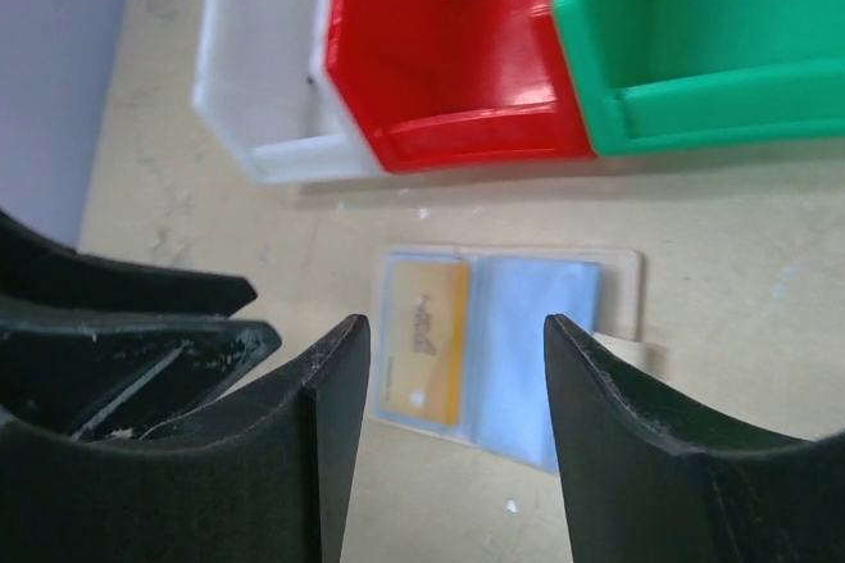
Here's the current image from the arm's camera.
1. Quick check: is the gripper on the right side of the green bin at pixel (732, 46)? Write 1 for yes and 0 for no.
0
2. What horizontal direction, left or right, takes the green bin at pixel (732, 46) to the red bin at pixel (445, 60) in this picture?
left
